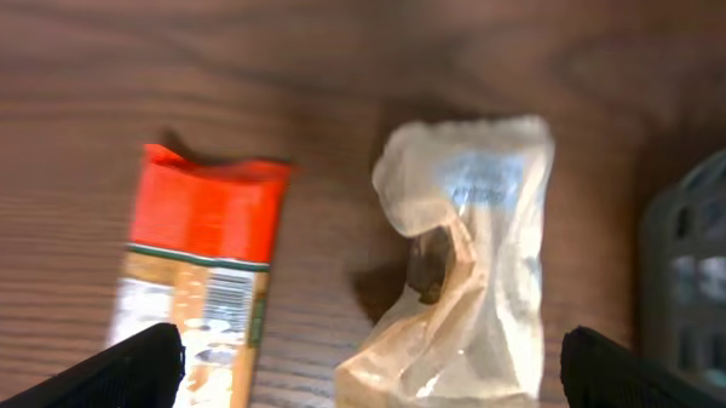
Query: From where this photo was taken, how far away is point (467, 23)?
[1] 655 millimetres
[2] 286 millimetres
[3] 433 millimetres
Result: [2] 286 millimetres
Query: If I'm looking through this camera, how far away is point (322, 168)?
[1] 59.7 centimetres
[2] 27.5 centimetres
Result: [2] 27.5 centimetres
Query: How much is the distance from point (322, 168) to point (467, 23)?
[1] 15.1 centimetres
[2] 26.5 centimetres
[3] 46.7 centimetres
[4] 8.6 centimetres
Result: [1] 15.1 centimetres
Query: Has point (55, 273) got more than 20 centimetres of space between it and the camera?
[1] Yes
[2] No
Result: [1] Yes
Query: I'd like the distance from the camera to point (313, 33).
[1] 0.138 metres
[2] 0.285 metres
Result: [2] 0.285 metres
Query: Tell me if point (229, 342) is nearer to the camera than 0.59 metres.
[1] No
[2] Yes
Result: [2] Yes
